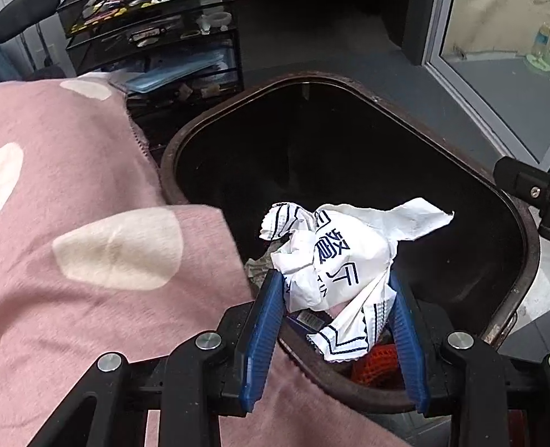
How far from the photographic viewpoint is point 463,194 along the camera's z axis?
0.263 m

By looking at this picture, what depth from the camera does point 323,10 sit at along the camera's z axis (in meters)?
1.916

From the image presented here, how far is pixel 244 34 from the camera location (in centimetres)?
177.6

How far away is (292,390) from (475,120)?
1365mm

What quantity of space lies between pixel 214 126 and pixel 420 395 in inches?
11.59

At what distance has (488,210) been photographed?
0.245 meters

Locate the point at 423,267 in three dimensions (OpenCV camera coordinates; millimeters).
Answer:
(173, 55, 374)

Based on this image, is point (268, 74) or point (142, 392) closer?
point (142, 392)

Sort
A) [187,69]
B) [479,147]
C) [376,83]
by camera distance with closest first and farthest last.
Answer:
[187,69] < [479,147] < [376,83]

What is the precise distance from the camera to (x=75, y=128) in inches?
9.64

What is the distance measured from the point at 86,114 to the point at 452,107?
137.1cm

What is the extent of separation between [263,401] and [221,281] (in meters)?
0.061

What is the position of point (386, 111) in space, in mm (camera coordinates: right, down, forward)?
(101, -103, 289)

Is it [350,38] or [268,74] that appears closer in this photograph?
[268,74]

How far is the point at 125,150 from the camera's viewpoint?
10.77 inches

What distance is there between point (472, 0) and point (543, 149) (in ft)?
2.427

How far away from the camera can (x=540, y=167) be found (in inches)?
34.09

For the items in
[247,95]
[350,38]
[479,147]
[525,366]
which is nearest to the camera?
[525,366]

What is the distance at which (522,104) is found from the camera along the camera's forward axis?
1132mm

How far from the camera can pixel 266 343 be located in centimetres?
9.3

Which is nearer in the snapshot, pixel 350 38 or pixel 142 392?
pixel 142 392

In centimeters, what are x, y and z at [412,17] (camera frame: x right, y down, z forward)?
(60.7, -95.3, 127.5)

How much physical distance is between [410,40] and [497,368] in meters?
1.703
